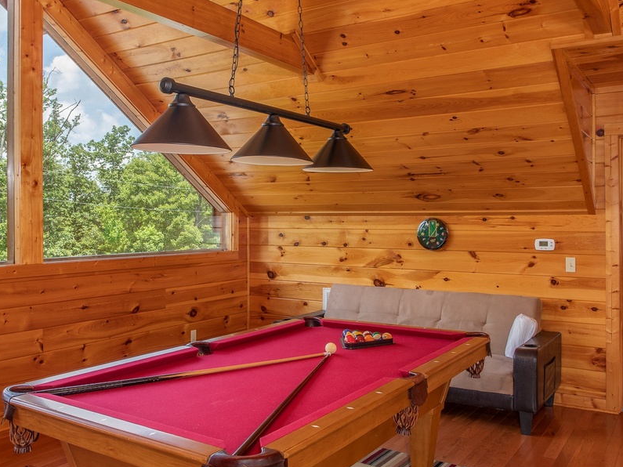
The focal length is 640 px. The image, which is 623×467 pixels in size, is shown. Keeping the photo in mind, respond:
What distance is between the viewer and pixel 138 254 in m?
5.25

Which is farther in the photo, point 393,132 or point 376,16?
point 393,132

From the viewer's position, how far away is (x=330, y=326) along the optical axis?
3974 millimetres

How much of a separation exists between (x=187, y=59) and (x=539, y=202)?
112 inches

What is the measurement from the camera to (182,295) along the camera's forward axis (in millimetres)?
5499

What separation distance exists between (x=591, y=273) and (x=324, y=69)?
98.0 inches

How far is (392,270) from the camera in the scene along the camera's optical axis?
18.5 feet

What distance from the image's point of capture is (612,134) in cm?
482

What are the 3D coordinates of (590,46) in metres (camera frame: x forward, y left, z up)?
(3.76, -1.59, 1.07)

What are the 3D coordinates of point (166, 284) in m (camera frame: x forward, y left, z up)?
(5.31, 1.23, -0.43)

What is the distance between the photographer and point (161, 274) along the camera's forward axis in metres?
5.25

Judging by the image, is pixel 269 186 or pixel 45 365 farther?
pixel 269 186

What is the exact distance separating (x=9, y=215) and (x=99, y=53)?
1.47 m

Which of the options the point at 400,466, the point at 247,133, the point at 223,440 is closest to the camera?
the point at 223,440

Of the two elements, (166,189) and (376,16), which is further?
(166,189)

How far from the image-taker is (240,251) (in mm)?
6330

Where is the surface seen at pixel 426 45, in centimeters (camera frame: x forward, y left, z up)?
(398, -70, 116)

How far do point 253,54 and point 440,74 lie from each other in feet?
3.88

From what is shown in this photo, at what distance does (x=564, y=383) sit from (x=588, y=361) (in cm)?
25

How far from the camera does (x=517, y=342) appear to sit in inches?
181

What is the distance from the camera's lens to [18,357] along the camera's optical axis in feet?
13.6

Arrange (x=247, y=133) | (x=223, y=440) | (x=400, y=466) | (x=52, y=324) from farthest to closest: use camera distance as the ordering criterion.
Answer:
1. (x=247, y=133)
2. (x=52, y=324)
3. (x=400, y=466)
4. (x=223, y=440)

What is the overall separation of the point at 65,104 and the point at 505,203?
343 cm
